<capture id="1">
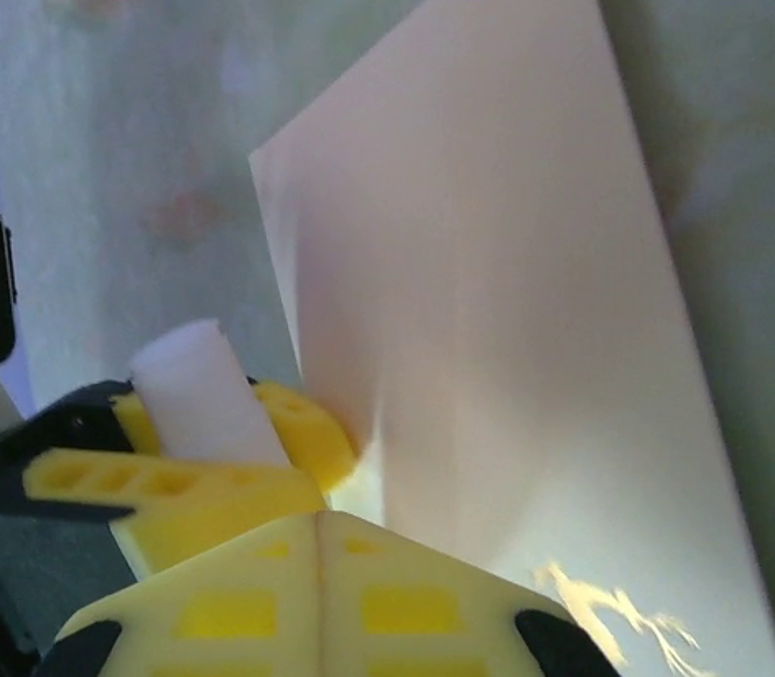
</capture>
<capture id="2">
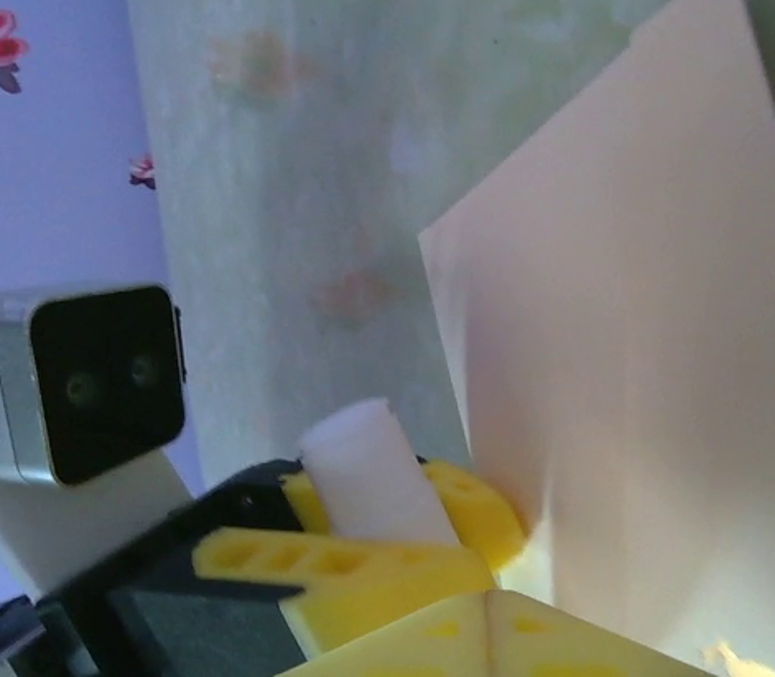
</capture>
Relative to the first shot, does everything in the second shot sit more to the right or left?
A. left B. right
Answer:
B. right
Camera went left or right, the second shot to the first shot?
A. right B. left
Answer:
A. right
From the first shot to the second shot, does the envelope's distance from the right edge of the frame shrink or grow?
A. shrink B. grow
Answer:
A. shrink
